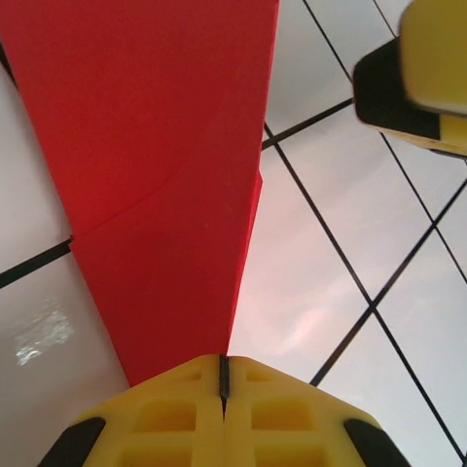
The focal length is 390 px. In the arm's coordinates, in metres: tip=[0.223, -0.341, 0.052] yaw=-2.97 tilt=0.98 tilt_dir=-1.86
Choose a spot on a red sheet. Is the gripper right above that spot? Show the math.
Red sheet: at (144, 91)
Spot straight below the gripper: (151, 378)
Gap right in the picture ≈ -0.021 m
Gap up in the picture ≈ 0.089 m
Picture right, in the arm's axes = (cos(yaw), sin(yaw)) = (cos(-2.97), sin(-2.97)) = (-0.985, -0.171)
Picture up, in the arm's axes = (-sin(yaw), cos(yaw)) = (0.171, -0.985)
Move = gap right * picture right + gap up * picture up = -0.021 * (-0.985, -0.171) + 0.089 * (0.171, -0.985) = (0.036, -0.084) m
Goal = tip + move = (0.223, -0.341) + (0.036, -0.084) = (0.259, -0.425) m
Length of the move = sqrt(0.036^2 + (-0.084)^2) = 0.091 m
Lined up (within 0.02 m)? 0.091 >= 0.02, so no
